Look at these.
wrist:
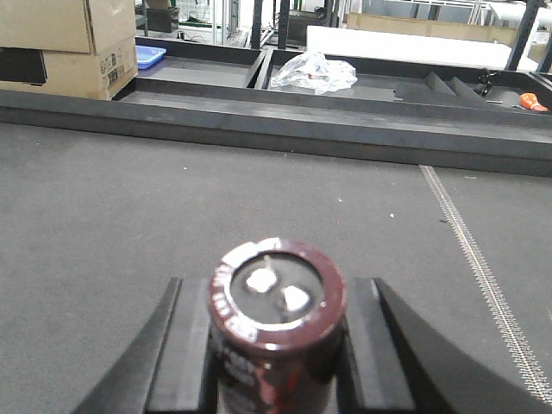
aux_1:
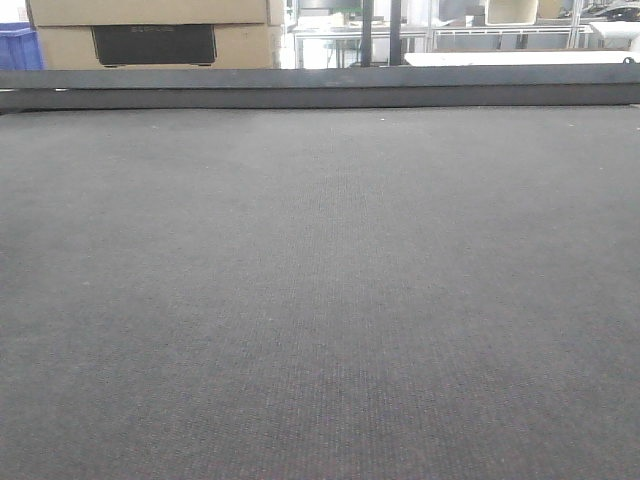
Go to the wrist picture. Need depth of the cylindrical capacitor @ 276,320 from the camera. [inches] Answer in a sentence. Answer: The camera sees the cylindrical capacitor @ 276,320 at a depth of 3 inches.
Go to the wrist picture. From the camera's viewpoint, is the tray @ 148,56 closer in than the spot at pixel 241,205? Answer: no
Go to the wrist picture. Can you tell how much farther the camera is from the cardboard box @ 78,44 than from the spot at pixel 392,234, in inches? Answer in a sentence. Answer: Along the viewing axis, the cardboard box @ 78,44 lies beyond the spot at pixel 392,234 by 7 inches.
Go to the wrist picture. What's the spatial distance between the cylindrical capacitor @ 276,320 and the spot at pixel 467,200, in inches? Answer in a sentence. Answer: From the cylindrical capacitor @ 276,320 to the spot at pixel 467,200 it is 31 inches.
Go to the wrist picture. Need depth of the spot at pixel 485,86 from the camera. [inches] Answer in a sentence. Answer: The camera sees the spot at pixel 485,86 at a depth of 66 inches.
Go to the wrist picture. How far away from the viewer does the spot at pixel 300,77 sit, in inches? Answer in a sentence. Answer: The depth of the spot at pixel 300,77 is 57 inches.
